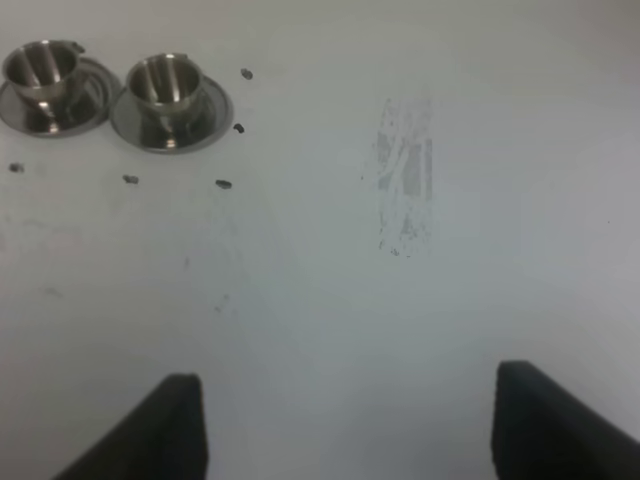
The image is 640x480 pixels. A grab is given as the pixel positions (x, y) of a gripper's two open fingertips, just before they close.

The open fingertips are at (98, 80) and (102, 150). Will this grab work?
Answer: No

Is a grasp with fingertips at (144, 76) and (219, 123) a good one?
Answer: Yes

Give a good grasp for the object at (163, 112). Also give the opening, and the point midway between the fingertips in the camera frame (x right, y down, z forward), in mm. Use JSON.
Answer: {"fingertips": [[115, 91], [201, 132]], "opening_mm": 86, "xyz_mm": [-131, -104, 488]}

